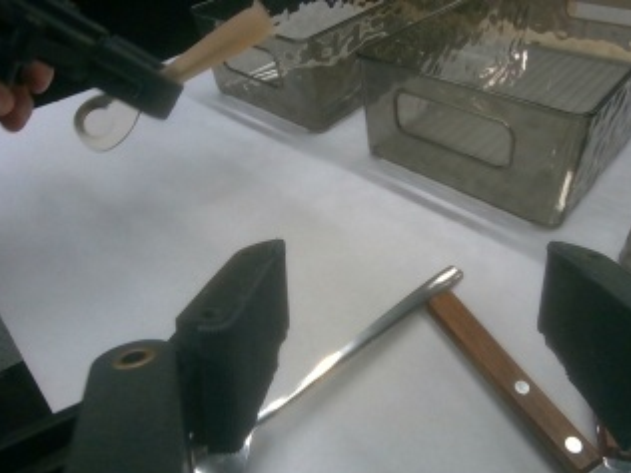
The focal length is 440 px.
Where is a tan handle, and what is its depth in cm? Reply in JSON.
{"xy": [530, 404], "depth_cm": 17.6}
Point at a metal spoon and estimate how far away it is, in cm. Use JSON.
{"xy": [106, 116], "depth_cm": 28.1}
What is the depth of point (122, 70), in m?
0.217
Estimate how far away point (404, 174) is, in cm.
30.9
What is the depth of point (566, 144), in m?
0.219
